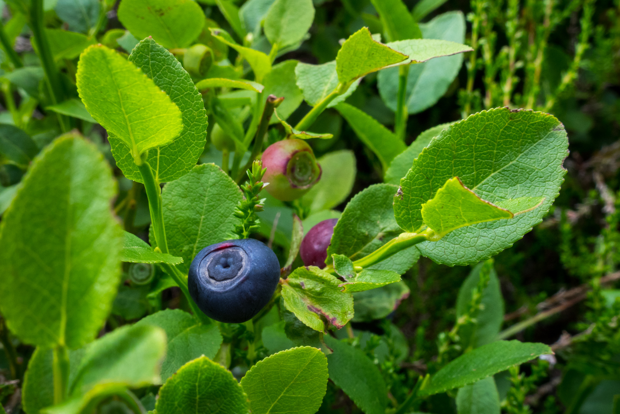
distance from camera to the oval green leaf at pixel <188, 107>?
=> 59 millimetres
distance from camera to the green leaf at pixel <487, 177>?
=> 61 millimetres
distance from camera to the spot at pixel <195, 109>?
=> 59 millimetres
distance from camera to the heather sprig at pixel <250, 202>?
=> 64 millimetres
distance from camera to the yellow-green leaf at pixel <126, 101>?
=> 51 millimetres
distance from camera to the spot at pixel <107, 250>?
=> 42 millimetres
